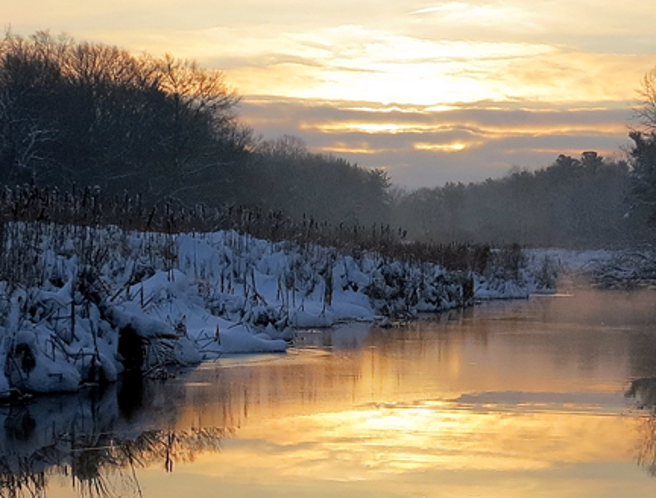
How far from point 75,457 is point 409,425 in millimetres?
2769

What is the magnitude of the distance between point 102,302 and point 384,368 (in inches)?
131

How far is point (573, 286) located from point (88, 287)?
89.8 ft

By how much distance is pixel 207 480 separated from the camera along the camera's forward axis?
7.44 meters

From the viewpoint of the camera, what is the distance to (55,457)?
8.24 m

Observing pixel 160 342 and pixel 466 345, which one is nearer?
pixel 160 342

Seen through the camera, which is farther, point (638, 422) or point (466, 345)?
point (466, 345)

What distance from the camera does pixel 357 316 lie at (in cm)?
2075

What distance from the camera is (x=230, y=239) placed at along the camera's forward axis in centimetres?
2110

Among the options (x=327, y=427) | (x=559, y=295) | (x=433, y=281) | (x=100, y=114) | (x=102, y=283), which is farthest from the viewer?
(x=100, y=114)

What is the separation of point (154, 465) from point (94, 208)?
33.5ft

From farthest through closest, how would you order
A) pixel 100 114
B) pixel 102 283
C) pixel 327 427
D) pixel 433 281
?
pixel 100 114 → pixel 433 281 → pixel 102 283 → pixel 327 427

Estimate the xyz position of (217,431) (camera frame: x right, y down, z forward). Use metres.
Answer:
(-0.88, 1.47, 9.19)

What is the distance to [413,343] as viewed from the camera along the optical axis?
53.8ft

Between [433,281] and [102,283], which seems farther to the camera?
[433,281]

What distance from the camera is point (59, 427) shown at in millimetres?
9492

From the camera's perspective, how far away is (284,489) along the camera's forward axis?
7.22 m

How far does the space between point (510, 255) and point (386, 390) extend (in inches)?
892

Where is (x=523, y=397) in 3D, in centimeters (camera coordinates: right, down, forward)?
(191, 145, 1100)

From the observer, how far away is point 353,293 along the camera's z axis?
22158 millimetres

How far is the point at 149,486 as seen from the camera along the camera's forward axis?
7317mm

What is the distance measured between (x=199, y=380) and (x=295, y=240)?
11434 millimetres

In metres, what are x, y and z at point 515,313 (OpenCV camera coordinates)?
(3.87, 1.33, 23.18)
